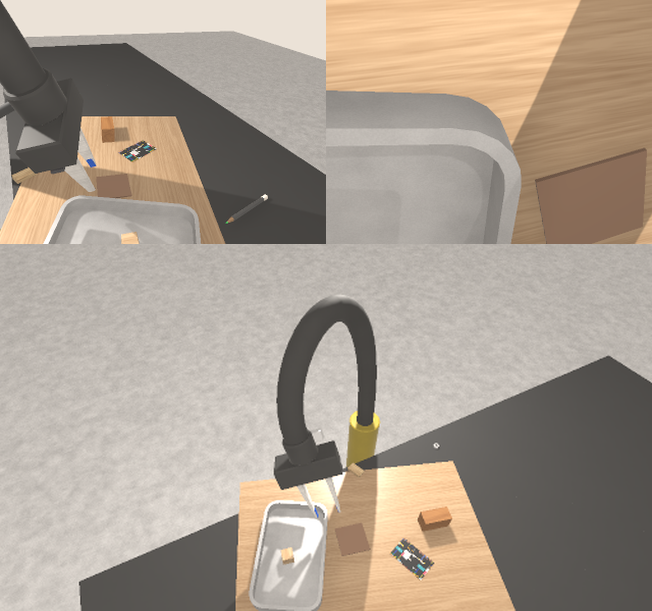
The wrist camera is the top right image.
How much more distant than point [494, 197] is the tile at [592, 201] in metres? 0.032m.
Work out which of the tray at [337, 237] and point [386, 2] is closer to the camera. Point [386, 2].
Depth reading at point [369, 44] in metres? 0.163m.
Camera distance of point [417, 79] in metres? 0.173m.
